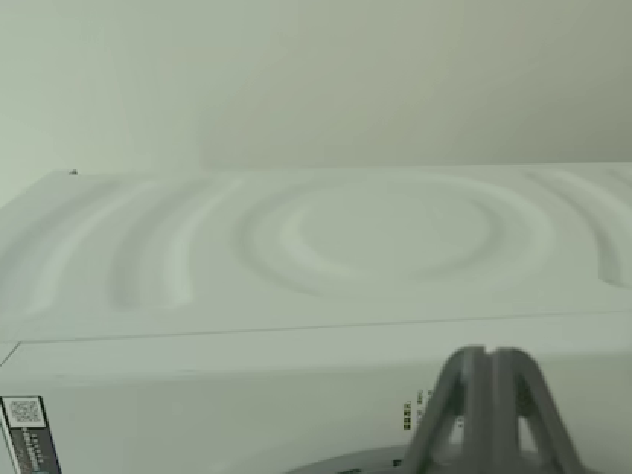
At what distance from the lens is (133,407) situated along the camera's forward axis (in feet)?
1.506

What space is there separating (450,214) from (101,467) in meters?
0.346

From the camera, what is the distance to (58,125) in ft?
3.218

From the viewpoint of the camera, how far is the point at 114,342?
47.9 centimetres

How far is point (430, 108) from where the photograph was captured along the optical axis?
976 mm

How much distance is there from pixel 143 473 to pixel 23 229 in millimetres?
275

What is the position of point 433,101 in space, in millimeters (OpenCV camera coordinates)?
(151, -175, 973)

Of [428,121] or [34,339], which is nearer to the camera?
[34,339]

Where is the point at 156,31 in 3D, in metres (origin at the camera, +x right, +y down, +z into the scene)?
(-0.182, -0.239, 0.950)

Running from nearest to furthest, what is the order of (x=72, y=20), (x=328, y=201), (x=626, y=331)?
1. (x=626, y=331)
2. (x=328, y=201)
3. (x=72, y=20)

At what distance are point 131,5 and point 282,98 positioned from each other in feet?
0.642

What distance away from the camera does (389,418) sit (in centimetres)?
45.6

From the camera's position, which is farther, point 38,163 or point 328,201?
point 38,163

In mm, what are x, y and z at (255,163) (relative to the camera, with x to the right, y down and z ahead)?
(-74, -92, 999)

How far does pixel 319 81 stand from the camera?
3.172 ft

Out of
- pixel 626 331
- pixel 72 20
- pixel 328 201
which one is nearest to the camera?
pixel 626 331

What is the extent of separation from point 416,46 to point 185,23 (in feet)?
0.904

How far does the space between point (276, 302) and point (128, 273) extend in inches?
4.73

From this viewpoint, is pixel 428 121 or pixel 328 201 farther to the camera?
pixel 428 121

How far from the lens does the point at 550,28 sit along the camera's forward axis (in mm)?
939

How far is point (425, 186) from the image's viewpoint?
729 millimetres

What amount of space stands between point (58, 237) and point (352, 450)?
31.5 centimetres

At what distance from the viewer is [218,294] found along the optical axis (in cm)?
53.0
